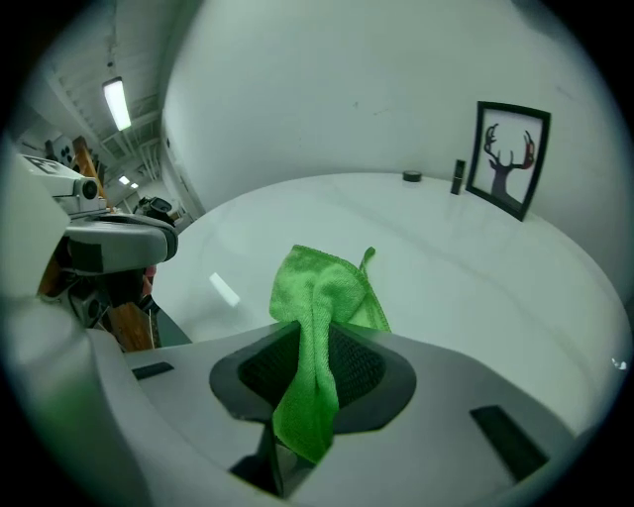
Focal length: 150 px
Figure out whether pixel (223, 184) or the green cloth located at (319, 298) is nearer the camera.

The green cloth located at (319, 298)

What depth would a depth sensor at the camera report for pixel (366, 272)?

Around 0.153 m

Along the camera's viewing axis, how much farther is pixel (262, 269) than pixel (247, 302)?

Around 0.037 m

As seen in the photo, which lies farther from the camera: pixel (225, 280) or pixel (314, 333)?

Pixel (225, 280)

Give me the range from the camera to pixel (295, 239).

Around 0.232 m

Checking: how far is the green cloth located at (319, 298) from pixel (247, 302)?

Around 0.095 m

